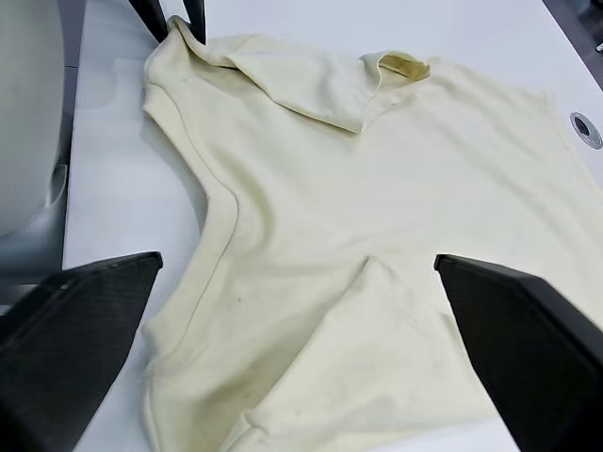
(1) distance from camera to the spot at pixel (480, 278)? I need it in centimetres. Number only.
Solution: 7.6
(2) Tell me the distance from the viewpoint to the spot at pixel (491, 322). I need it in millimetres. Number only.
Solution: 72
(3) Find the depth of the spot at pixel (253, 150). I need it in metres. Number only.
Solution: 0.198
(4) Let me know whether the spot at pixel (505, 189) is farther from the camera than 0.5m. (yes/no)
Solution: No
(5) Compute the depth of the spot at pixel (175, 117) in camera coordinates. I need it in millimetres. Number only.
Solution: 186
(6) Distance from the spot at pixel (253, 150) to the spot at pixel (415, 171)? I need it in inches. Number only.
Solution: 5.5
